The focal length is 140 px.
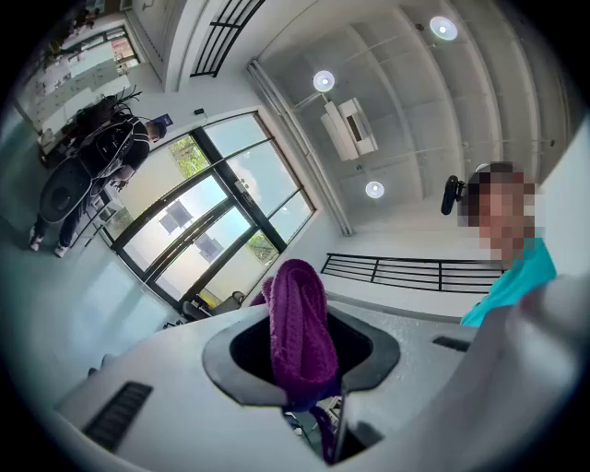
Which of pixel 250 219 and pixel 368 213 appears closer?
pixel 250 219

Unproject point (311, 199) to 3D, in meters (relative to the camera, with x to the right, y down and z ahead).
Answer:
(0.453, -1.165, 4.546)

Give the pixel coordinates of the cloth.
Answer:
[300, 333]

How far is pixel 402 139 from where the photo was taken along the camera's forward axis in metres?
2.93

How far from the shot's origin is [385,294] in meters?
2.59

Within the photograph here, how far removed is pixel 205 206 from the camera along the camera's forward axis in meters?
2.51

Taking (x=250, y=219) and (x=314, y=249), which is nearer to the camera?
(x=250, y=219)

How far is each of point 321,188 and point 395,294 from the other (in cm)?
357.3

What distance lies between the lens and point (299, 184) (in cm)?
427.1

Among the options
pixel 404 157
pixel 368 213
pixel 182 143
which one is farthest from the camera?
pixel 368 213

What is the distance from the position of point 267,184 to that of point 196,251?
2.36 metres

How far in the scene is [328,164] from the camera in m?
4.55

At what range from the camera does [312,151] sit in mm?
3527

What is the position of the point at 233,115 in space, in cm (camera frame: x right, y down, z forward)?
(-162.7, -303.8, 273.7)

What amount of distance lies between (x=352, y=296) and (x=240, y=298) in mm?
2414

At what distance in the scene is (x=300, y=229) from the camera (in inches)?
167.04

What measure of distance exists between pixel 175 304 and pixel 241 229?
2.11 metres

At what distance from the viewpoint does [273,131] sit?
349.1cm
